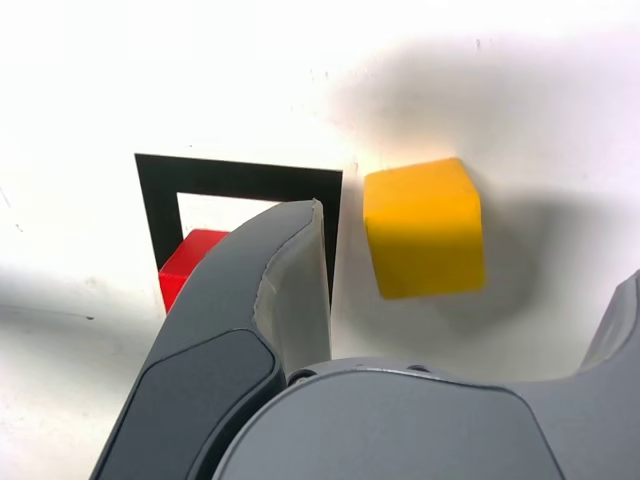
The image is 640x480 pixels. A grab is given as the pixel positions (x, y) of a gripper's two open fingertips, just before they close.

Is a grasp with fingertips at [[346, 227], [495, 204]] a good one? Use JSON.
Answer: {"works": true}

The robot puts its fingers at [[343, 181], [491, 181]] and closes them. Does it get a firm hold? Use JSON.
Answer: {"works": true}

